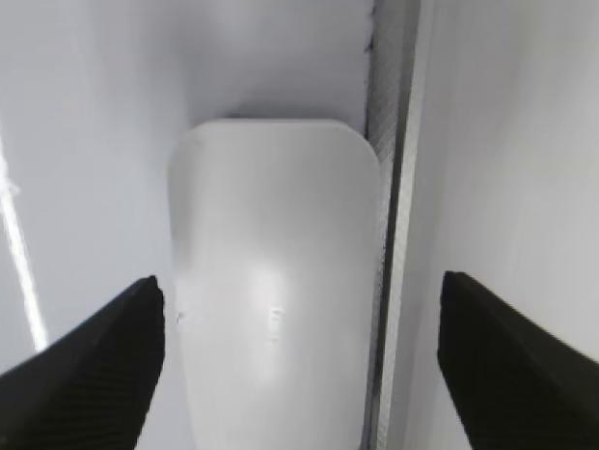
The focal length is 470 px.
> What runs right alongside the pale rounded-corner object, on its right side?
A light grey raised edge or strip
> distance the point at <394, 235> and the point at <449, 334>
About 6.4 cm
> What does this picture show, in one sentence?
It shows a close-up of a pale, rounded-corner object beside a light grey edge, with two dark gripper fingers at the bottom corners.
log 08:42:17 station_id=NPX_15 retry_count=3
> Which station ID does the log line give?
NPX_15
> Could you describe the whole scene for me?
A blurry close-up shows a smooth, pale grey object with rounded top corners lying on a light grey surface. A raised edge runs along its right side, with another pale surface beyond it. Two dark gripper fingers reach in from the lower left and lower right.
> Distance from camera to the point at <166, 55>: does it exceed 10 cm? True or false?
True
